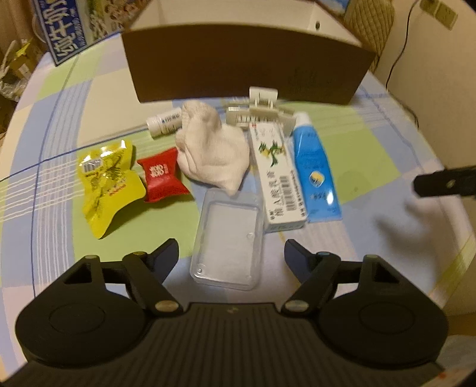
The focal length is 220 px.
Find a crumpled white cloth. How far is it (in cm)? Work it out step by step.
Location: (211, 152)
Edge pixels: (177, 132), (249, 162)
Apparent span = sqrt((249 - 177)**2 + (162 - 132)**2) = 78 px
True span ~ 8.3 cm
Depth = focal length * true span / apparent span = 220 * 8.3 / 78 = 23.4 cm
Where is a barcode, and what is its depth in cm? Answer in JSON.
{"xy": [290, 195], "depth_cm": 21.0}
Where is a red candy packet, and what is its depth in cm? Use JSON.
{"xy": [162, 176], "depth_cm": 21.3}
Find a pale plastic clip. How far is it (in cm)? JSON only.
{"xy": [259, 112], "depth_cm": 25.1}
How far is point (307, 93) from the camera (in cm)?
30.2
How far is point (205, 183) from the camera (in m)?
0.239
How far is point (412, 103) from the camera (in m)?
0.645
